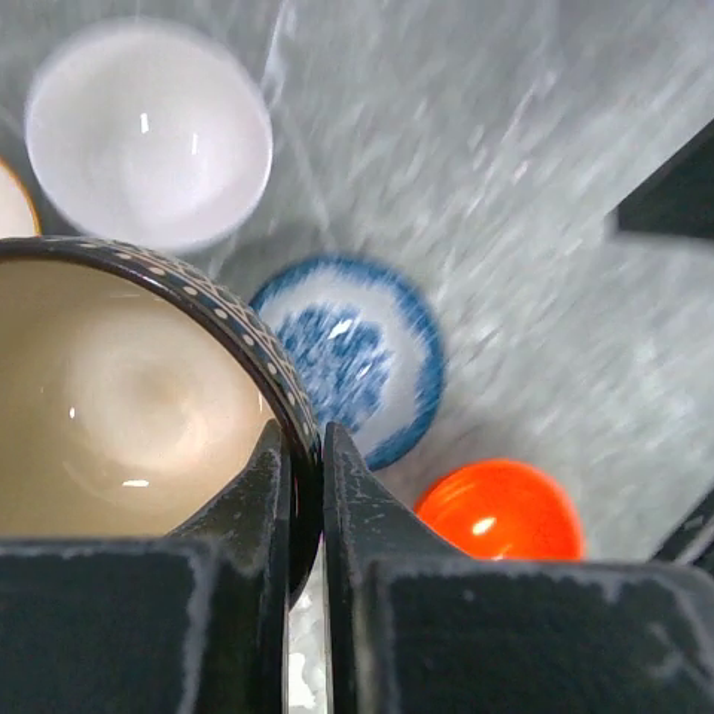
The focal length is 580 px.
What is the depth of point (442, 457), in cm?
38.3
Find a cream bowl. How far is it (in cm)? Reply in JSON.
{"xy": [148, 127], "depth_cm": 32.4}
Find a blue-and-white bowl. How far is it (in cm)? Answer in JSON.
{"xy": [356, 327], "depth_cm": 35.8}
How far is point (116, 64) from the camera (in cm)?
29.5
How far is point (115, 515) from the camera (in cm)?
16.7
